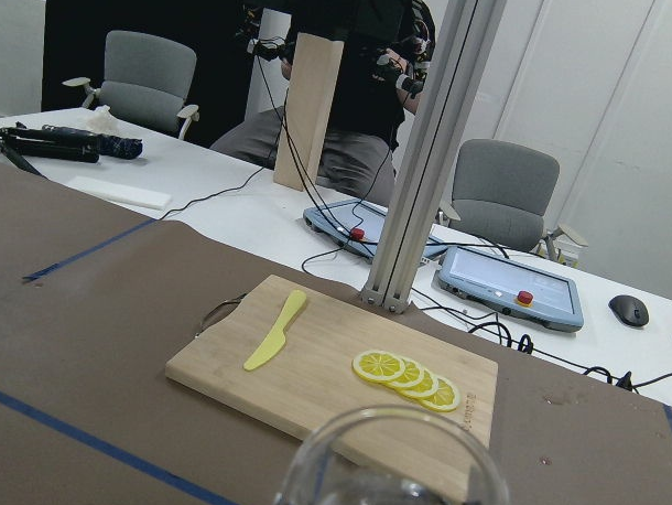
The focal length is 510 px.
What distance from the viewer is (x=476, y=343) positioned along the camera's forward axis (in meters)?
0.708

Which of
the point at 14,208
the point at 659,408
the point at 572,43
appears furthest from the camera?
the point at 572,43

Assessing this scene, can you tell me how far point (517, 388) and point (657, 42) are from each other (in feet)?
6.880

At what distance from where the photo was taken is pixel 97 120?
1.398 m

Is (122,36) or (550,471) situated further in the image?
(122,36)

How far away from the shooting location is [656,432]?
2.038ft

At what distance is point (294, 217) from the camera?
1220 millimetres

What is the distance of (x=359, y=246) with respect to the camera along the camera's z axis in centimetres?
109.3

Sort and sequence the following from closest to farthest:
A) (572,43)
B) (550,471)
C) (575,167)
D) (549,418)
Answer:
(550,471), (549,418), (572,43), (575,167)

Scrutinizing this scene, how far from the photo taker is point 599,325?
1068 mm

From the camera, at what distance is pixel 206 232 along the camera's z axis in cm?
105.9

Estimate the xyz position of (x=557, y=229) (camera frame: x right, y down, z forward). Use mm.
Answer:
(904, -92, 2062)

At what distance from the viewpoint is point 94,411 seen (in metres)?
0.469

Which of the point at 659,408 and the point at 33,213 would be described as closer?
the point at 659,408

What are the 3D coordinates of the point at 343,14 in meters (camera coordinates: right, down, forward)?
(0.017, -0.559, 1.198)

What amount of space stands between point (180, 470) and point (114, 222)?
0.479 m

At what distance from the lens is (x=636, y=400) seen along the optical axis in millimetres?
673

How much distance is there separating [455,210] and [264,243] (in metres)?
1.166

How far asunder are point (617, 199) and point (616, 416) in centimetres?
202.0

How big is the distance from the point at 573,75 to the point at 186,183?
181.2 centimetres

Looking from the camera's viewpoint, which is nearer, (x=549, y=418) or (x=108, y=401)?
(x=108, y=401)

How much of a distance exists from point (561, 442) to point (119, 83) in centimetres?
256.1

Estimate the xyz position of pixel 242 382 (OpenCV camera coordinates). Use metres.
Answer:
(-0.095, 0.132, 0.520)
